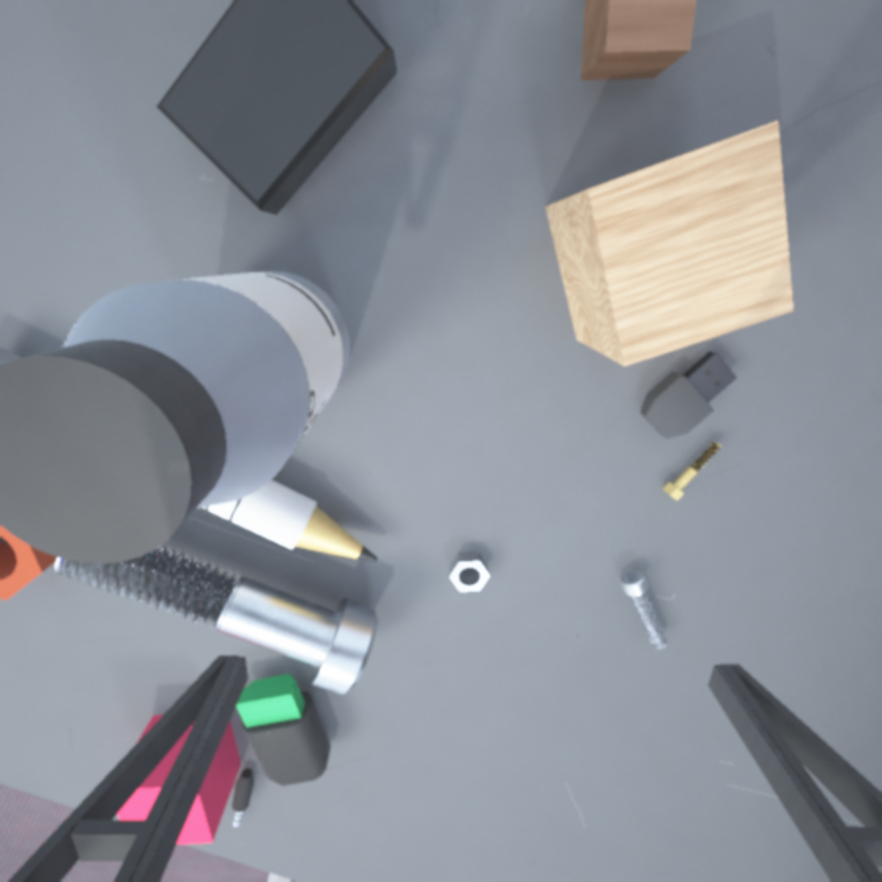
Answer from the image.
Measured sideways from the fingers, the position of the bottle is 4.3 centimetres to the left.
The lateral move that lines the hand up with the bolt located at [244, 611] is 7.2 centimetres to the left.
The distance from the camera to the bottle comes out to 6.4 centimetres.
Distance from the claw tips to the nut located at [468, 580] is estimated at 10.7 centimetres.
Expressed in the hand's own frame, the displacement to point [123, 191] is 9.7 centimetres to the left, 8.2 centimetres up and 9.7 centimetres forward.
